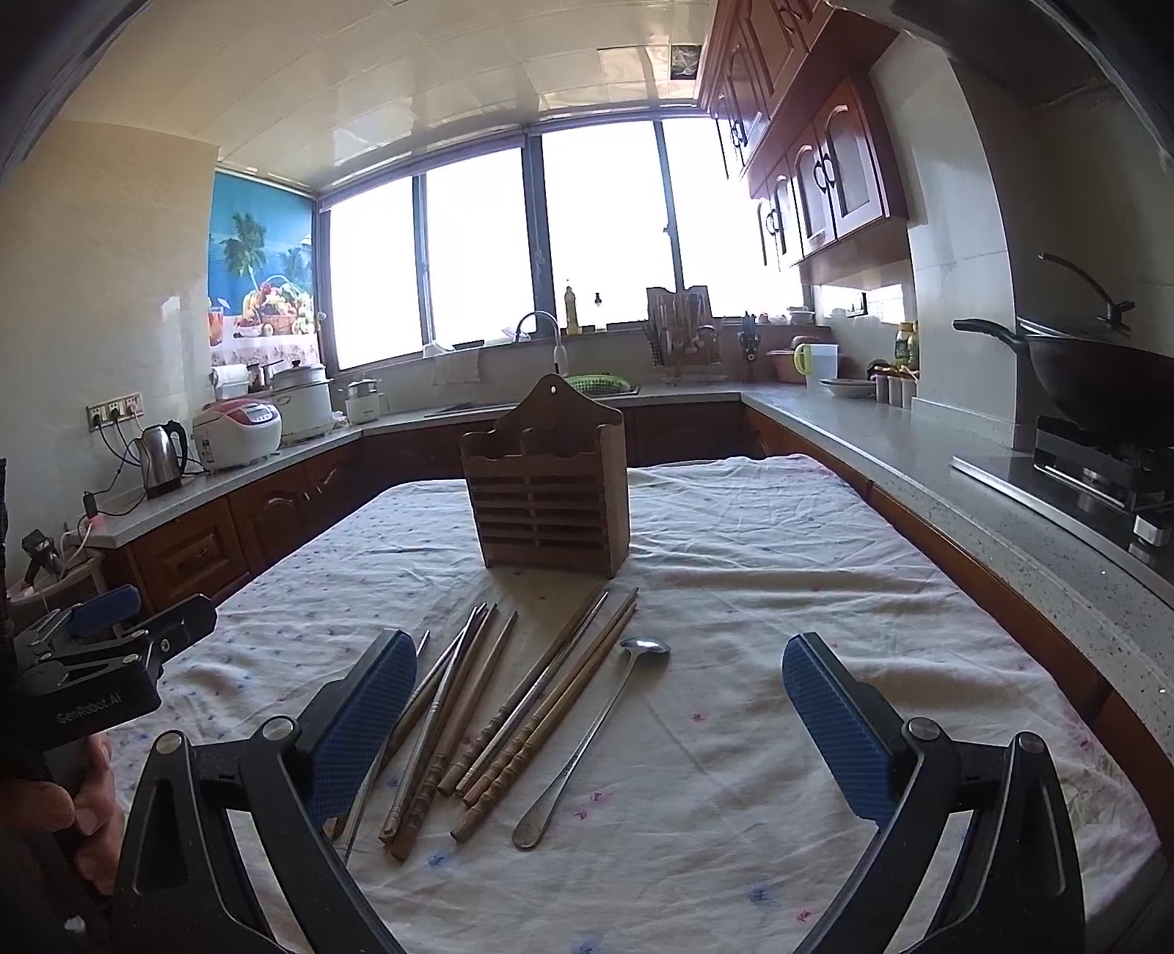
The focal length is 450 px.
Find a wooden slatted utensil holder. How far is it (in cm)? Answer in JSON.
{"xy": [549, 489], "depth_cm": 40.4}
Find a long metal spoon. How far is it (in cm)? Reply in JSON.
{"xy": [595, 734], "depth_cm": 23.1}
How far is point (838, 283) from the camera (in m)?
1.569
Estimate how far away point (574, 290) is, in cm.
201.7
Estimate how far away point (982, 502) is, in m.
0.332
